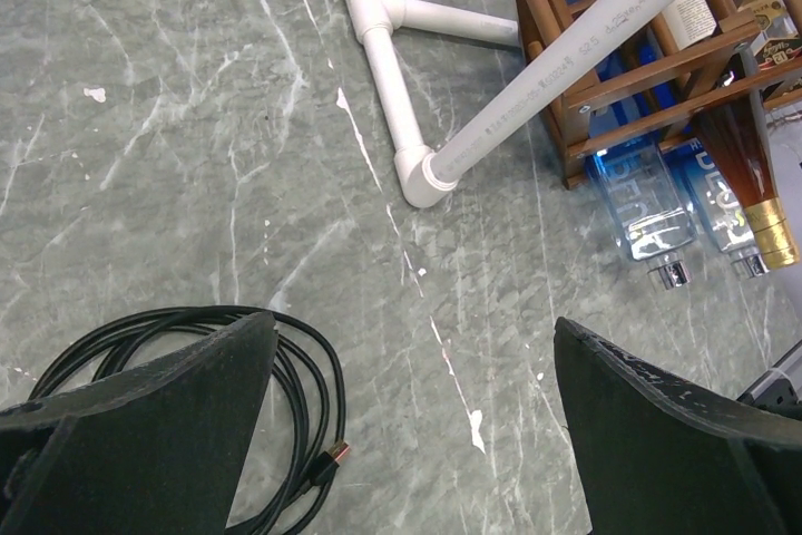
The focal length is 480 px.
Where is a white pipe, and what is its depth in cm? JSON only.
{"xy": [485, 134], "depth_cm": 32.2}
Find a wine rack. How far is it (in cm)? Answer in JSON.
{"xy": [688, 67], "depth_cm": 31.0}
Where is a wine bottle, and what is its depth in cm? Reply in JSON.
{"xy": [796, 122], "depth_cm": 52.8}
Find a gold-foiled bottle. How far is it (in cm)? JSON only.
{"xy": [731, 123], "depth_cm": 44.0}
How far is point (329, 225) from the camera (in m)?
0.373
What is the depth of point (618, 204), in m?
0.478
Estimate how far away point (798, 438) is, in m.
0.062
